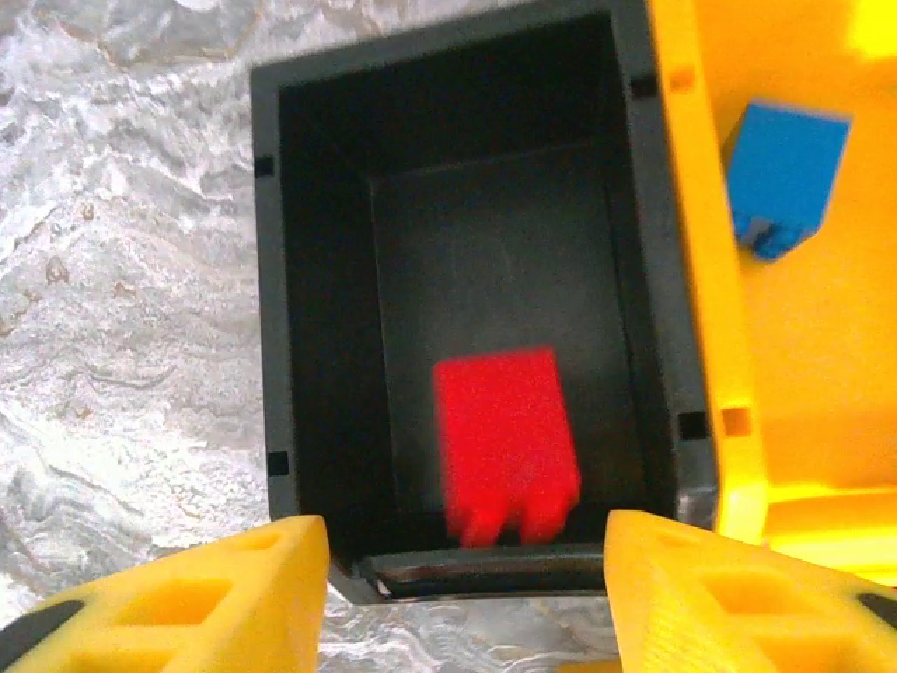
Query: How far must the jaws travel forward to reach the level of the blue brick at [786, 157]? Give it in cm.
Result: 11.7 centimetres
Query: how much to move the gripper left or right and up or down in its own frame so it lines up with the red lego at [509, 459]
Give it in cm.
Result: 1.5 centimetres to the right; 4.1 centimetres down
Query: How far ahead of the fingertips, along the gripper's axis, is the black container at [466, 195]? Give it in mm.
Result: 167 millimetres
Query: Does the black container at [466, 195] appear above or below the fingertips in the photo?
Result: above
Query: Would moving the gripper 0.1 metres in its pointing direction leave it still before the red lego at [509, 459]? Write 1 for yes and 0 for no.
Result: 0
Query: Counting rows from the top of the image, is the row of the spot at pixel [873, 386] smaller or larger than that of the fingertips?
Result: smaller
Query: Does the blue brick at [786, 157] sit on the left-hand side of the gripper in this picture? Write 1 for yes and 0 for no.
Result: 0
